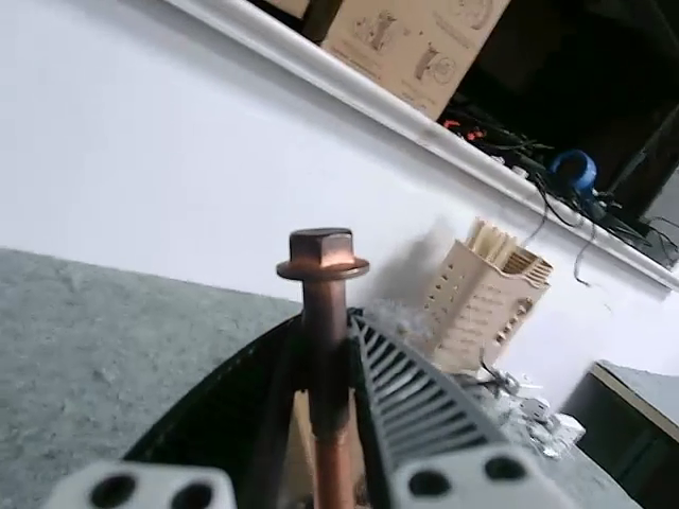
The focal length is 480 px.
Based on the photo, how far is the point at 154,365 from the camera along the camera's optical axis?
1.166 feet

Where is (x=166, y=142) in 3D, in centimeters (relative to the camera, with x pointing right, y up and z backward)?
(-15.4, 10.1, -42.7)

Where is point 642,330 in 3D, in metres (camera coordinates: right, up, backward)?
(0.770, -0.190, -1.221)

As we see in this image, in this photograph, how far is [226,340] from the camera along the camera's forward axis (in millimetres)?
436

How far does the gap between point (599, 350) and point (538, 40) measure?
0.719 metres

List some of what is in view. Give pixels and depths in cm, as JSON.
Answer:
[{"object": "beige holder", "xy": [489, 303], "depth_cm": 61.4}, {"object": "copper bolt", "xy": [320, 351], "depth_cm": 11.3}]

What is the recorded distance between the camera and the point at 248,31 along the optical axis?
0.408m

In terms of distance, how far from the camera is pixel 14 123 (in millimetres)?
362

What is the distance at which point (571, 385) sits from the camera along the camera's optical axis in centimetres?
114.1

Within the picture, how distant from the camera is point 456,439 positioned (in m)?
0.083

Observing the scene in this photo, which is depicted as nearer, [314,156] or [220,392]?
[220,392]

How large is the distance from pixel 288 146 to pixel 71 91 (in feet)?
0.645

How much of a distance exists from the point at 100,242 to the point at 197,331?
0.401 feet

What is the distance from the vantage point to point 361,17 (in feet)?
1.616

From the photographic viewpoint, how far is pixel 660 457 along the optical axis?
1183 millimetres

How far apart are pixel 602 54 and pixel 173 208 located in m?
0.928

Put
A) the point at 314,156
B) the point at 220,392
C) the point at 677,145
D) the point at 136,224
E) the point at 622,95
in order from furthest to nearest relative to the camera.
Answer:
the point at 677,145, the point at 622,95, the point at 314,156, the point at 136,224, the point at 220,392

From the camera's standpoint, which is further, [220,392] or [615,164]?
[615,164]
